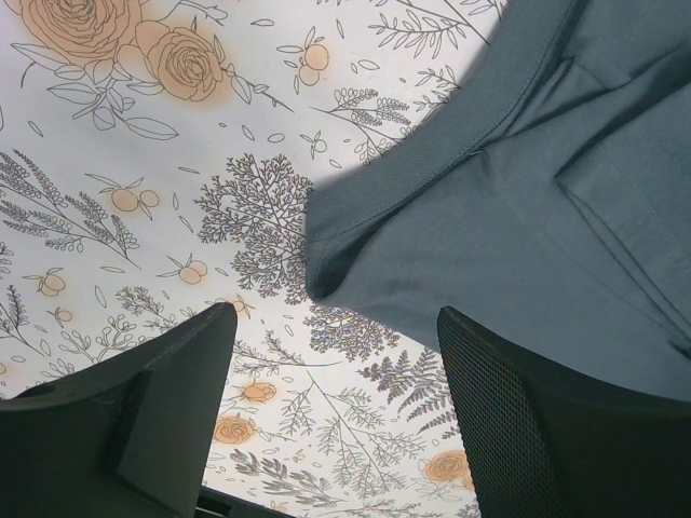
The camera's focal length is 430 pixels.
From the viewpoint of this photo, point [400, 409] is 11.4 inches away.
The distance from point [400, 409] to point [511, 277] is 4.8 inches.
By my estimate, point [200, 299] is 8.8 inches from the camera.
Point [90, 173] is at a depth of 7.2 inches.
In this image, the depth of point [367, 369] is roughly 10.5 inches.
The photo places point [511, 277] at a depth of 9.0 inches.
